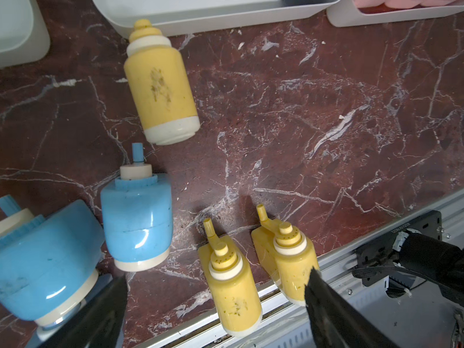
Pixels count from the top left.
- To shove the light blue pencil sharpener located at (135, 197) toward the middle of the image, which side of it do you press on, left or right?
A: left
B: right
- A: left
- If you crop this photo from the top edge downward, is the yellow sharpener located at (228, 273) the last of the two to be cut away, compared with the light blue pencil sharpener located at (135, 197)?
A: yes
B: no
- A: yes
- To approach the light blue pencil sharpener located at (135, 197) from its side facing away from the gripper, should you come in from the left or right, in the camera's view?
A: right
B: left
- B: left
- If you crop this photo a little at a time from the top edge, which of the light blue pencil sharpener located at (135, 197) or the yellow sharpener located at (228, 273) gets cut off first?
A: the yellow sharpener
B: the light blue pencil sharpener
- B: the light blue pencil sharpener
